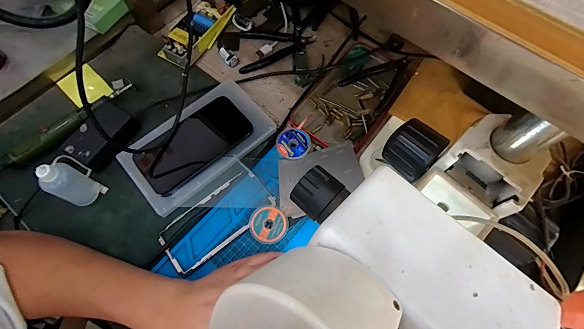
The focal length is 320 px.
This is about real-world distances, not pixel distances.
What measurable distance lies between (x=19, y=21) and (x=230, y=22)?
270mm

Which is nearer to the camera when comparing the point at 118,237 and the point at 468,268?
the point at 468,268

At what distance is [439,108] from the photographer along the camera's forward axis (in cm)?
43.7

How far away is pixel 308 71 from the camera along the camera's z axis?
484mm

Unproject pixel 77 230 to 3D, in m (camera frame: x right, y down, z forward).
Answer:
(-0.257, 0.078, 0.379)

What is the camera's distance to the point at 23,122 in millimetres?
450

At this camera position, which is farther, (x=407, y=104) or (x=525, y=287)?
(x=407, y=104)

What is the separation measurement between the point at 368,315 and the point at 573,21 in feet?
0.458

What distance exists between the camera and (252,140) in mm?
422

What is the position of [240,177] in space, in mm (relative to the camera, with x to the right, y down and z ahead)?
(-68, 17, 414)

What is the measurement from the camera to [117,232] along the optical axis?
1.258 ft

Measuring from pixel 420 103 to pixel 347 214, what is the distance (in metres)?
0.345

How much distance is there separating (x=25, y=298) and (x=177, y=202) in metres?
0.165

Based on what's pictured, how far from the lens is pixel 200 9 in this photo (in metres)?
0.503

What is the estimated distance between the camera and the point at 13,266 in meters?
0.308

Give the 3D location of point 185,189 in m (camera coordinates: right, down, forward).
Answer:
(-0.133, 0.032, 0.394)

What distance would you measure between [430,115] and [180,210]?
1.163ft

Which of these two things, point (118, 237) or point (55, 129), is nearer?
point (118, 237)

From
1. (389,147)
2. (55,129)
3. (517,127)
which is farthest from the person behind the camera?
(55,129)

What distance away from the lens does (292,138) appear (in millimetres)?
427

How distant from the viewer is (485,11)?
144mm

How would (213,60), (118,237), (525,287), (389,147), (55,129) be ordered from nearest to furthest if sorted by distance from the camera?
(525,287) → (389,147) → (118,237) → (55,129) → (213,60)

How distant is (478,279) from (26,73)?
1.936 feet
